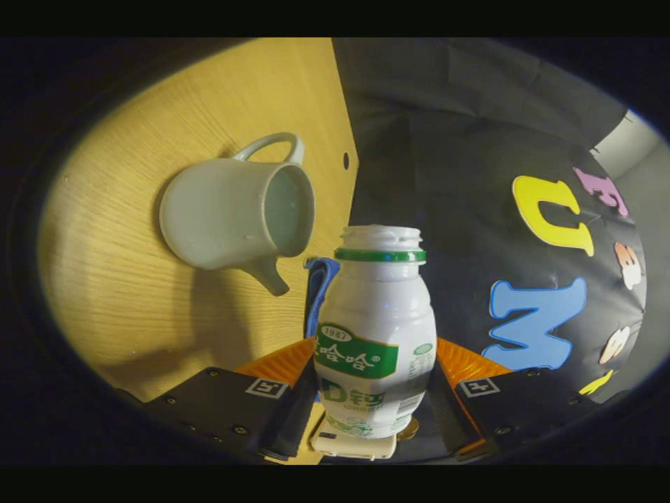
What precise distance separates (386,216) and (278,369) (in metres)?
0.530

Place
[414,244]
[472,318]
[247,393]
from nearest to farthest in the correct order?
[247,393] < [414,244] < [472,318]

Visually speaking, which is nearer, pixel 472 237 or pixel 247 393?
pixel 247 393

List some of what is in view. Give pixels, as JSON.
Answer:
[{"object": "blue coaster", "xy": [319, 279]}, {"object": "white water bottle", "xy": [375, 328]}]

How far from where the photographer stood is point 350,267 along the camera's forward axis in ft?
0.293

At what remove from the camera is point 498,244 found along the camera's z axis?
0.442 meters

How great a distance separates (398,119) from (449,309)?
2.218ft

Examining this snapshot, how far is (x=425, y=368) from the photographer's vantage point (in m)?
0.083

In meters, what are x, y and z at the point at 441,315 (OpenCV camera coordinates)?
(0.253, 0.171, 0.438)

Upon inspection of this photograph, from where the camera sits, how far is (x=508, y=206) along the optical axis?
1.456 feet

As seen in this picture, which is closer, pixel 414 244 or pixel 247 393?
pixel 247 393

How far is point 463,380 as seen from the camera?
0.062 meters

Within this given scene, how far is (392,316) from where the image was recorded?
0.079 m

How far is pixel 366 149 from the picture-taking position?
1.925 feet

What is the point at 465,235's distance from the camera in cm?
47.9

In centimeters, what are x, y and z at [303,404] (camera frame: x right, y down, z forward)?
(-1.9, 8.4, 7.6)

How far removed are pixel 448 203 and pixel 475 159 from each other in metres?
0.220

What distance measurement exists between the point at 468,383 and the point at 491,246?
21.11 inches
